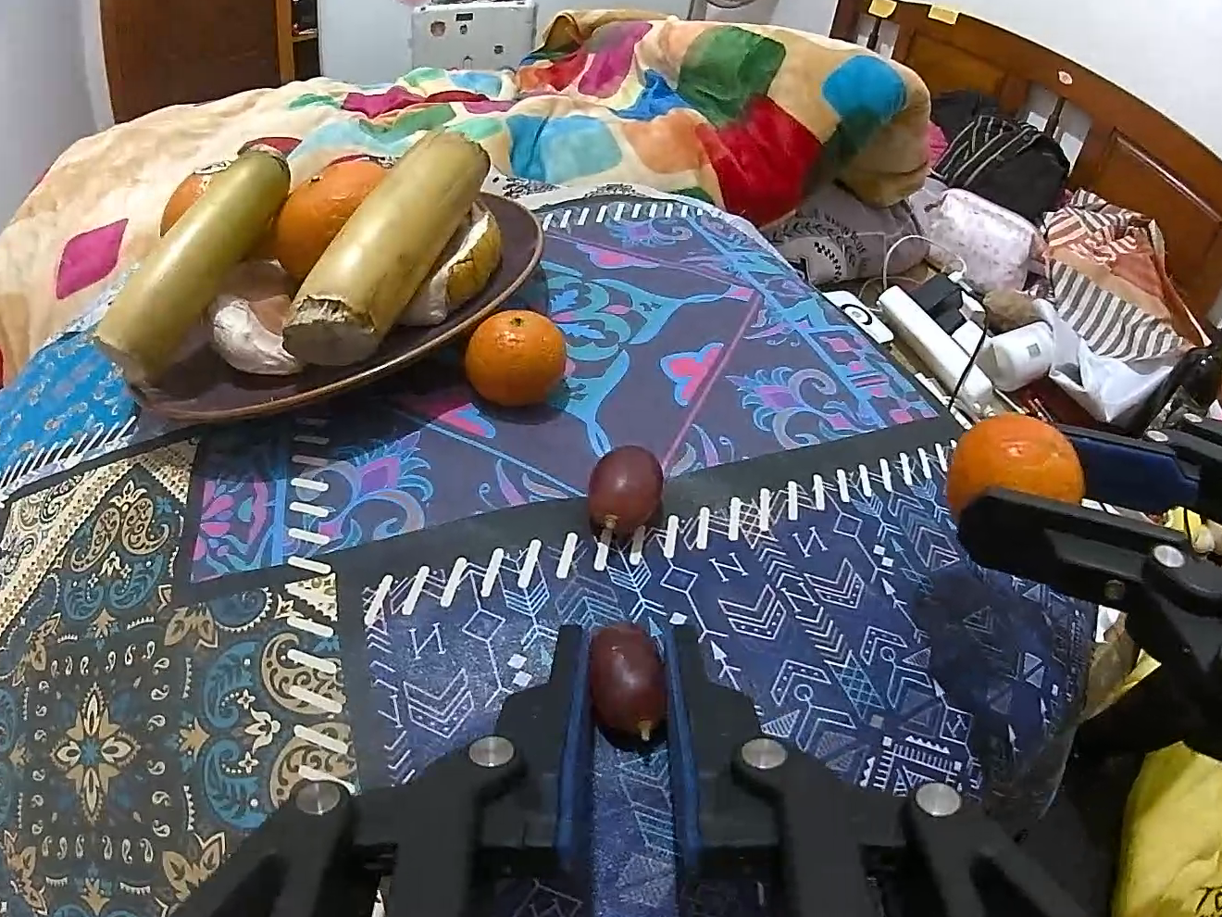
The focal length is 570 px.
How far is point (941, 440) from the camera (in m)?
0.19
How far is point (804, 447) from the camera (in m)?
0.18
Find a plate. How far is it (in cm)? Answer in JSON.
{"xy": [199, 389], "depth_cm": 16.4}
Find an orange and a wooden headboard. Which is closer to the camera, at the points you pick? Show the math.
Orange: at (517, 352), depth ≈ 16.8 cm
Wooden headboard: at (950, 59), depth ≈ 88.5 cm
Comparison: 16.8 < 88.5
Closer: orange
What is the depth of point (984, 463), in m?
0.11
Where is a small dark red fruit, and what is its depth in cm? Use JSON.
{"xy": [626, 670], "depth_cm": 11.3}
